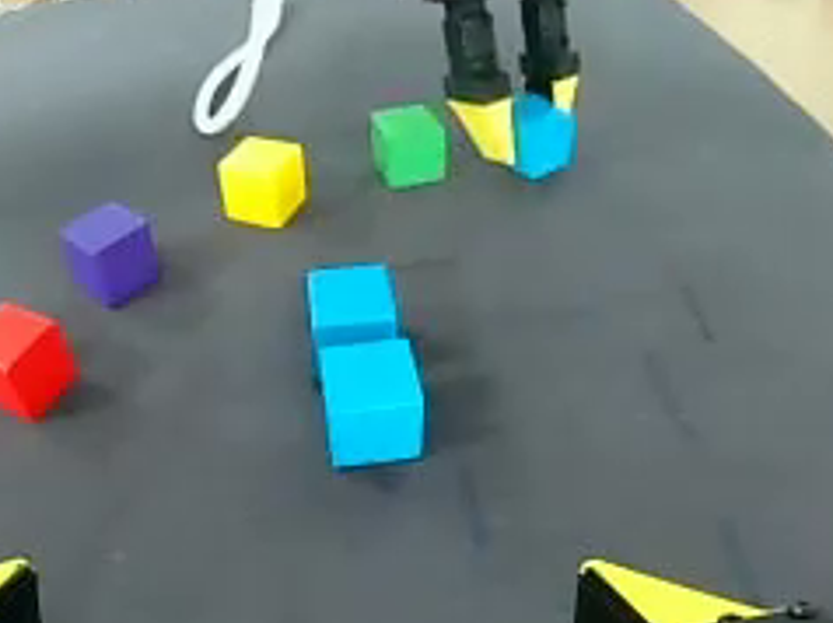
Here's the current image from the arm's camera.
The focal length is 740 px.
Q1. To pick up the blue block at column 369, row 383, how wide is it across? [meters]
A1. 0.030 meters.

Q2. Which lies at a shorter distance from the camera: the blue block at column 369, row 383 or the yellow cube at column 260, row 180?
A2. The blue block.

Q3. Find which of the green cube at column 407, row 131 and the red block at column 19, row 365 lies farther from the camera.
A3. The green cube.

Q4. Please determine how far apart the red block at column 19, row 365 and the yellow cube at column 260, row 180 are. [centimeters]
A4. 14.2 centimeters.

